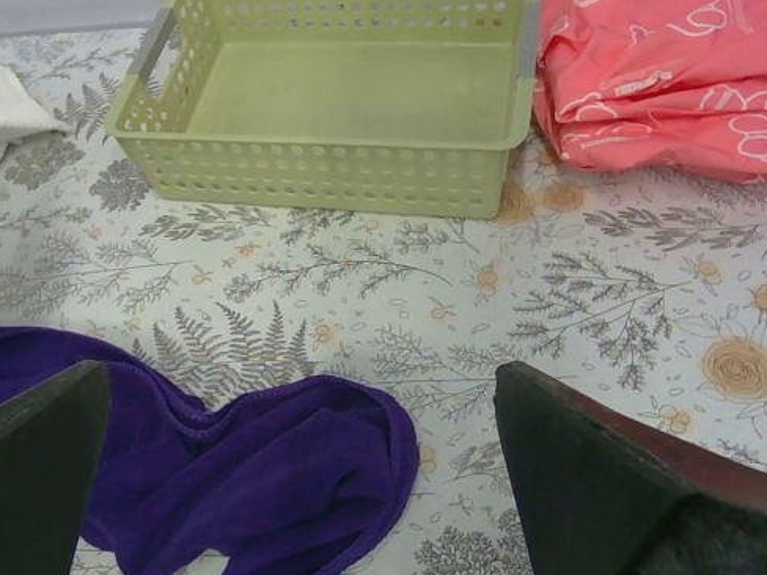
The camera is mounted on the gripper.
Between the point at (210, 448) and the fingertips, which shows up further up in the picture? The fingertips are further up in the picture.
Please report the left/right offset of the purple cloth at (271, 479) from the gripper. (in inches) That's 0.6 in to the left.
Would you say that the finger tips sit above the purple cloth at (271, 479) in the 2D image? Yes.
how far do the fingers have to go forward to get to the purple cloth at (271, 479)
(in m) 0.072 m or so.
